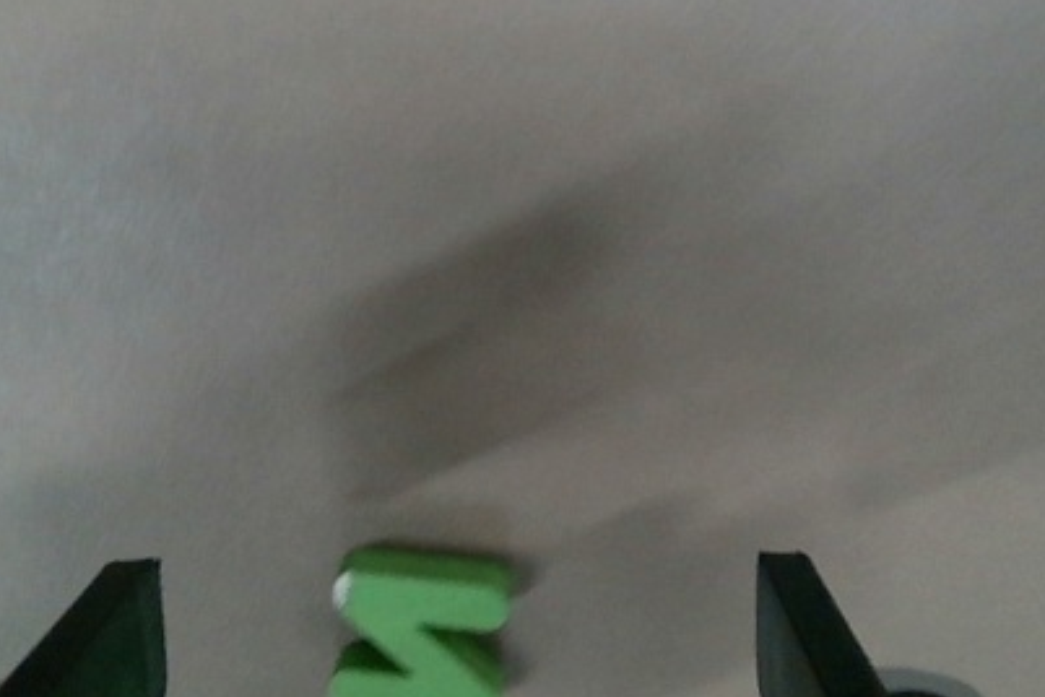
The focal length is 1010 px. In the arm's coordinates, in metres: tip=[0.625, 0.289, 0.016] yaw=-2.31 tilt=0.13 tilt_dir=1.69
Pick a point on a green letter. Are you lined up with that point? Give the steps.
Green letter: at (425, 641)
Going straight down, the gripper lands at: (474, 513)
Offset right in the image ~ -0.009 m
Offset up in the image ~ -0.022 m
Image right, in the arm's axes = (cos(yaw), sin(yaw)) = (cos(-2.31), sin(-2.31)) = (-0.674, -0.739)
Image up, in the arm's axes = (-sin(yaw), cos(yaw)) = (0.739, -0.674)
Move = offset right * image right + offset up * image up = -0.009 * (-0.674, -0.739) + (-0.022) * (0.739, -0.674) = (-0.010, 0.021) m
Goal = tip + move = (0.625, 0.289) + (-0.010, 0.021) = (0.615, 0.310) m
Distance to move = sqrt((-0.010)**2 + 0.021**2) = 0.023 m
Lined up (within 0.02 m)? 0.023 >= 0.02, so no
